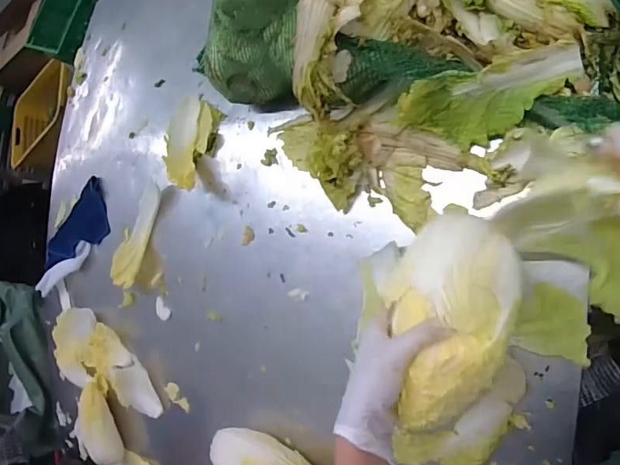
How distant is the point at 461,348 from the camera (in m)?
0.365

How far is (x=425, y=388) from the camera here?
349mm

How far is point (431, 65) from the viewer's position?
1.602 ft

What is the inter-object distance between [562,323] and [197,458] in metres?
0.646

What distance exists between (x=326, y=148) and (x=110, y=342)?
1.914ft

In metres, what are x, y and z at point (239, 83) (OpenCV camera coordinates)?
(-0.109, -0.201, 0.646)

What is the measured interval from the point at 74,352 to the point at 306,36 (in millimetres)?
808

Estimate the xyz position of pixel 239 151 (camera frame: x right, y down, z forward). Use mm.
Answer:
(-112, -120, 725)

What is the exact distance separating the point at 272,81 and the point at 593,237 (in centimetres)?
44.6

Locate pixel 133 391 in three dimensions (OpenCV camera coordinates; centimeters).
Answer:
(-34.6, 27.2, 81.4)

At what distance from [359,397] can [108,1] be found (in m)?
1.133

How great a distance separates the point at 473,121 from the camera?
51.3 centimetres

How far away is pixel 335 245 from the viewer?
2.054 feet

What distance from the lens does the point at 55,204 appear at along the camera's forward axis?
1061 mm

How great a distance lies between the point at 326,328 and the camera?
0.620 metres

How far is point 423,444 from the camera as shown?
0.523 metres

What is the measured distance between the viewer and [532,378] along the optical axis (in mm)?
481

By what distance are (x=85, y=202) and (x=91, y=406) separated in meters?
0.393
